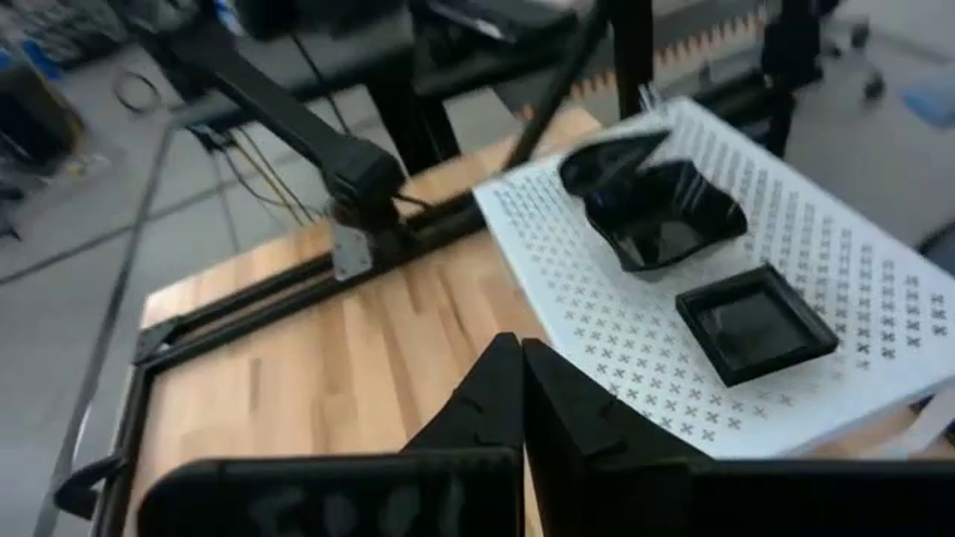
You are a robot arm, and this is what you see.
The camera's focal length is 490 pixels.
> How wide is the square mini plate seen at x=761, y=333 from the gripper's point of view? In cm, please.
About 6.6 centimetres
